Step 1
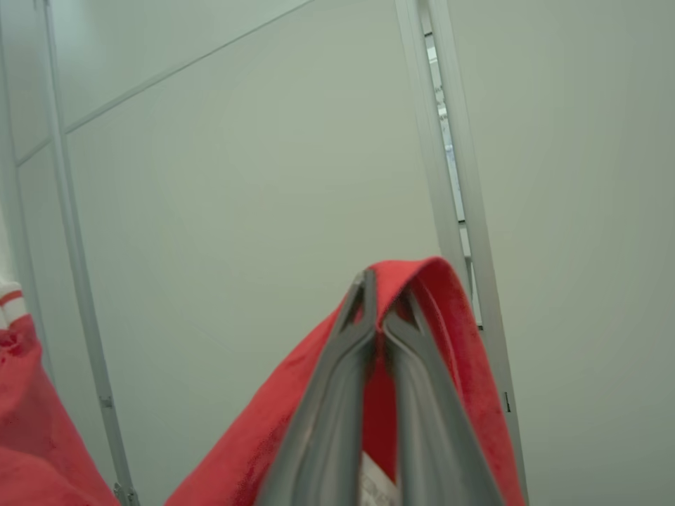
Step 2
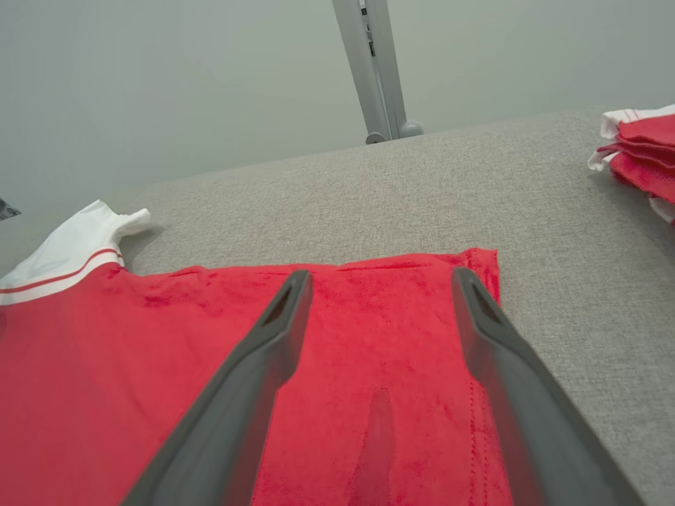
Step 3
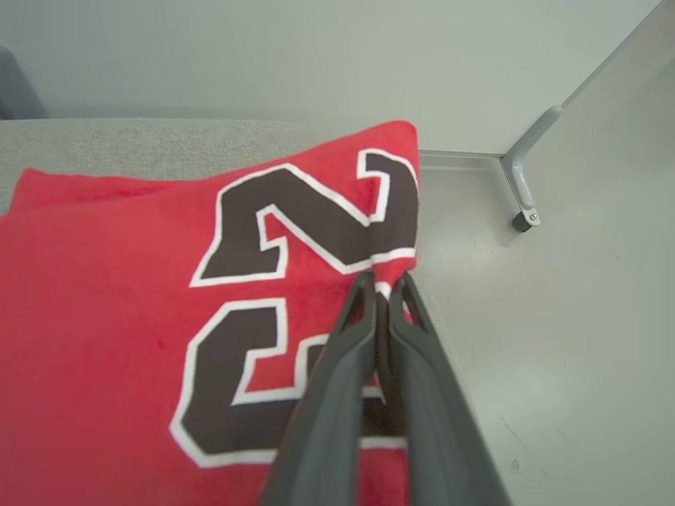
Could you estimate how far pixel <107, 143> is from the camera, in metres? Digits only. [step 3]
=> 0.272
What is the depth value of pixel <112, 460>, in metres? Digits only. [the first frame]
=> 0.993
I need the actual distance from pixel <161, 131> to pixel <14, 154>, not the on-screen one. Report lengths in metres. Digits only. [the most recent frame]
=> 0.095
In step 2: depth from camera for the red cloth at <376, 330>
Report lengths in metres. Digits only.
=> 0.178
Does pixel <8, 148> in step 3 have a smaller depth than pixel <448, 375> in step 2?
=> no
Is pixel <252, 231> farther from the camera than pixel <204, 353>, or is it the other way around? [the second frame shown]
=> pixel <252, 231>
